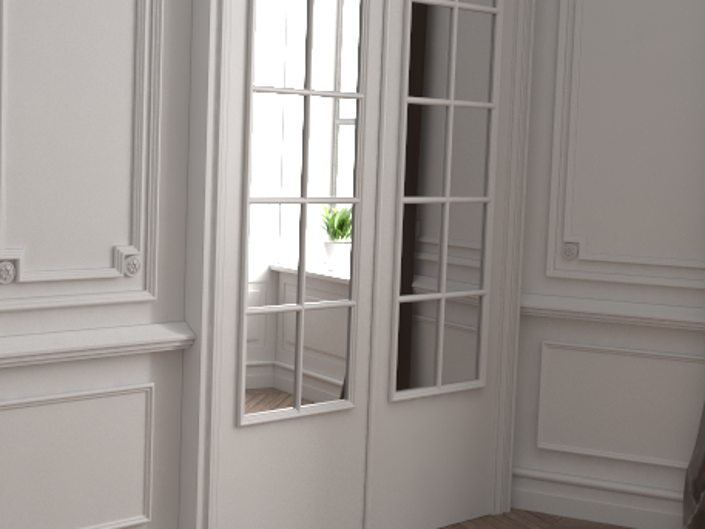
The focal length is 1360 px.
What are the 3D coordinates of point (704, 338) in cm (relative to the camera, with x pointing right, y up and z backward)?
(124, -26, -488)

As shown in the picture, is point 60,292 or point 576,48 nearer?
point 60,292

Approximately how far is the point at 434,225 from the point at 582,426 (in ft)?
3.28

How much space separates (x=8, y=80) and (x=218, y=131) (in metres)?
0.67

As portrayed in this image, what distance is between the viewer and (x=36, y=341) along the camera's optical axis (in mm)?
3568

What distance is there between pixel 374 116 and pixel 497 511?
1.62 meters

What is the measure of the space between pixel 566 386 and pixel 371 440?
3.06ft

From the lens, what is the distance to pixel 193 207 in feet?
12.9

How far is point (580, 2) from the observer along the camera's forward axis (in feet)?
16.4

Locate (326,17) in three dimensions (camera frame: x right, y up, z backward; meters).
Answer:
(-0.08, 0.76, -4.24)

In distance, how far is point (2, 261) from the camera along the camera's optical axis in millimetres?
3493

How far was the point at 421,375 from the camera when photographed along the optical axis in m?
4.73

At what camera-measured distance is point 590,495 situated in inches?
200

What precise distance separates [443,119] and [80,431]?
1731 mm

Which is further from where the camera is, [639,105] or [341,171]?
[639,105]

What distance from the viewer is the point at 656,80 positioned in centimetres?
490

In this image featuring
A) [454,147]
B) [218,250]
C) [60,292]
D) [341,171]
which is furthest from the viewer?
[454,147]

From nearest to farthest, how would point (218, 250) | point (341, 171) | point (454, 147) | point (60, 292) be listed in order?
1. point (60, 292)
2. point (218, 250)
3. point (341, 171)
4. point (454, 147)

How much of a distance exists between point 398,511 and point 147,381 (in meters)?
1.21

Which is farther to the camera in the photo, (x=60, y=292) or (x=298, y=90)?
(x=298, y=90)

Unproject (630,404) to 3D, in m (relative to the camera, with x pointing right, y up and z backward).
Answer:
(1.01, -0.51, -5.00)

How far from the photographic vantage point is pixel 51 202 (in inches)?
142

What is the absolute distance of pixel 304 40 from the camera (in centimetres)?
418
